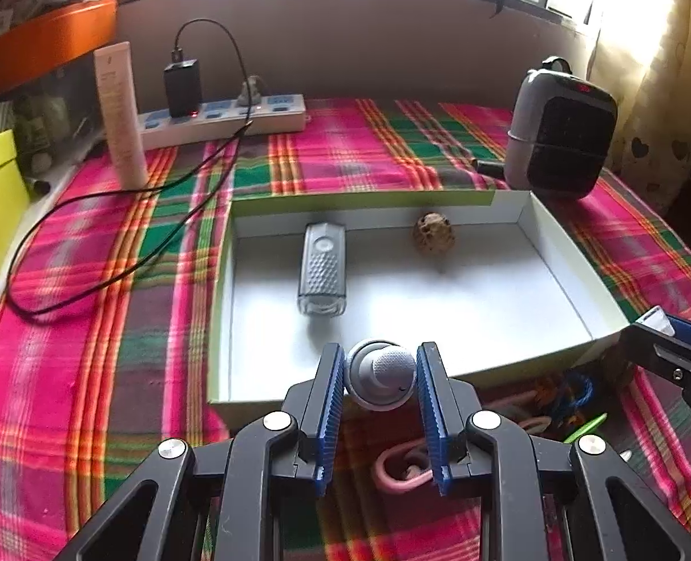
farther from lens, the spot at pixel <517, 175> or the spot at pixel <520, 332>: the spot at pixel <517, 175>
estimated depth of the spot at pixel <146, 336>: 19 centimetres
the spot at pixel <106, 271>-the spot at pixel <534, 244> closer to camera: the spot at pixel <106, 271>
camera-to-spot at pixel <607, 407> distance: 17 centimetres
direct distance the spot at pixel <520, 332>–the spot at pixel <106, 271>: 30 centimetres
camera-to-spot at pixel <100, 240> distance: 25 centimetres
